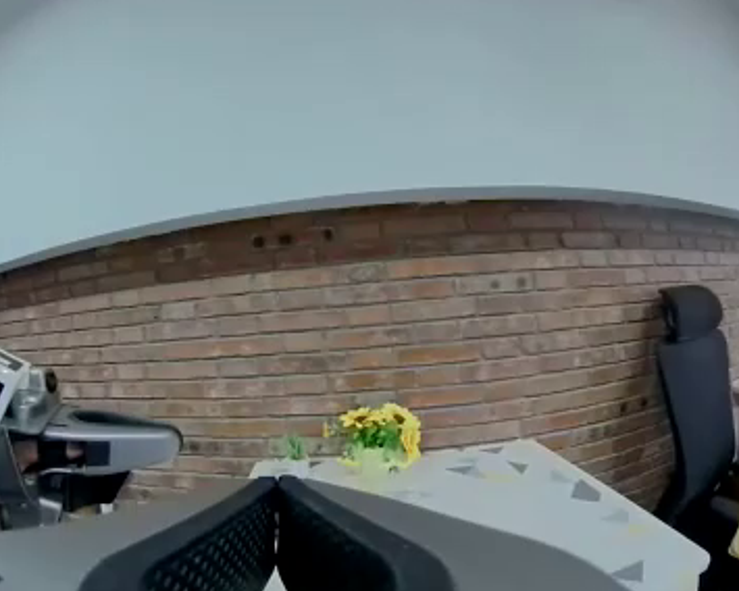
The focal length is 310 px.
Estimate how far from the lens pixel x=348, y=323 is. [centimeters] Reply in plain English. The distance from the camera to pixel x=348, y=323 is 82.4 cm.
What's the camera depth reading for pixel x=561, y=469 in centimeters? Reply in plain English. The scene depth at pixel x=561, y=469 is 65.8 cm.
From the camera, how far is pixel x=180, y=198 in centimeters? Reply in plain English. In this image, the depth of pixel x=180, y=198 is roughly 66.6 cm.
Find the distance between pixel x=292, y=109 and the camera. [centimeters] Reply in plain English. The distance from the camera to pixel x=292, y=109 is 71.4 cm.
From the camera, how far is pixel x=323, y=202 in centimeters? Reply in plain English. Pixel x=323, y=202 appears at a camera distance of 74.0 cm.
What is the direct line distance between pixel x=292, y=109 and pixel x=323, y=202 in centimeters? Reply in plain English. The direct distance between pixel x=292, y=109 and pixel x=323, y=202 works out to 25.3 cm.
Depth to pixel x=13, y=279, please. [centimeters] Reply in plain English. From the viewpoint of this photo, pixel x=13, y=279 is 70.0 cm away.
